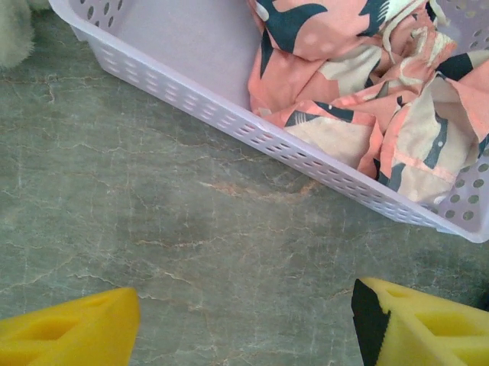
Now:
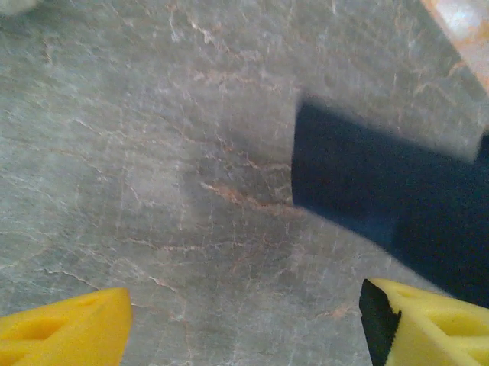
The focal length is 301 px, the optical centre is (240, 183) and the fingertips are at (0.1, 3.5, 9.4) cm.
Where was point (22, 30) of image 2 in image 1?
[27, 77]
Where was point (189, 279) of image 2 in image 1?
[201, 271]
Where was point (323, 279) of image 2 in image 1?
[336, 258]
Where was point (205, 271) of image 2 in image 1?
[216, 262]
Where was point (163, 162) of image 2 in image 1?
[163, 169]
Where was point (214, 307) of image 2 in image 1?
[229, 295]
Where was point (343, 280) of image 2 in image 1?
[358, 257]
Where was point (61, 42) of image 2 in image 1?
[59, 79]
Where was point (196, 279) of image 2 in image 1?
[208, 270]
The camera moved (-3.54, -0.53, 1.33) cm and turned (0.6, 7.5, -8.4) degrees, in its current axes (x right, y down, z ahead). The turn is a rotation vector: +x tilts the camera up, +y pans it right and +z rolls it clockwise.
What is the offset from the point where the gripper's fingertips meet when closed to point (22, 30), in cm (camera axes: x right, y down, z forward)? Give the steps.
In image 1: (27, 77)
Lens distortion: small
With the camera's turn undone = (27, 77) rotated by (-0.6, -7.5, 8.4) degrees = (-17, 33)
Parallax in x = -17 − 22 = -39 px
Pixels from centre = -17 − 240 = -257 px
Depth = (focal length × move right − pixels from centre × move ahead) / parallax = (301 × (-3.54) − (-257) × 1.33) / (-39) = (-1065.54 − (-341.81)) / (-39) = -723.73 / (-39) = 18.6 cm
Right of the camera ≈ -13.6 cm
Down from the camera ≈ -9.5 cm
Offset = (right, down, depth) − fingertips = (-13.6, -9.5, 18.6) − (0.1, 3.5, 9.4) = (-13.7, -13.0, 9.2) cm
Between the fingers? no
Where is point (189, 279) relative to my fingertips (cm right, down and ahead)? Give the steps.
In image 1: (201, 271)
Lens distortion: small
With the camera's turn undone = (201, 271) rotated by (-0.6, -7.5, 8.4) degrees = (147, 267)
Parallax in x = 147 − 189 = -42 px
Pixels from centre = 147 − 240 = -93 px
Depth = (focal length × move right − pixels from centre × move ahead) / parallax = (301 × (-3.54) − (-93) × 1.33) / (-42) = (-1065.54 − (-123.69)) / (-42) = -941.85 / (-42) = 22.4 cm
Right of the camera = (x − centre x) × depth / focal length = (189 − 240) × 22.4 / 301 = -3.8 cm
Down from the camera = (y − centre y) × depth / focal length = (279 − 183) × 22.4 / 301 = 7.1 cm
Offset = (right, down, depth) − fingertips = (-3.8, 7.1, 22.4) − (0.1, 3.5, 9.4) = (-3.9, 3.6, 13.0) cm
Between the fingers? no
